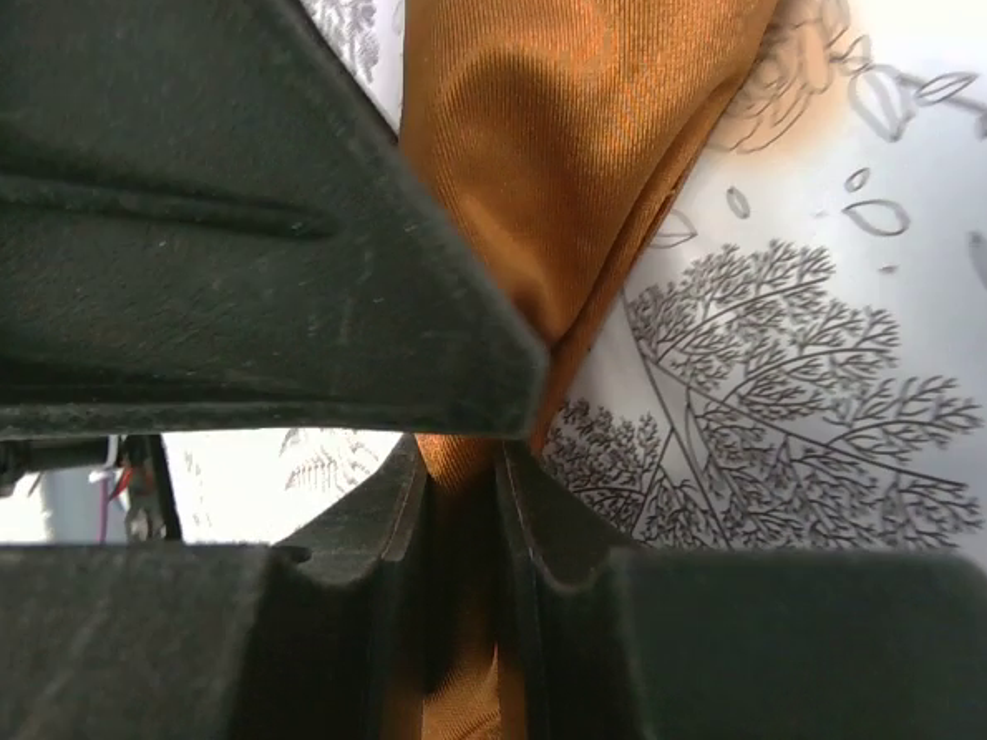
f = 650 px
Query: In the left-right direction, how far is the rust-orange woven cloth napkin at [576, 68] from the fingers? Tell me briefly.
Result: Close to 1.7 cm to the right.
Query: The rust-orange woven cloth napkin at [576, 68]: how far in front of the fingers, along the direction the hand points? Tell me briefly.
Result: 1.6 cm in the pointing direction.
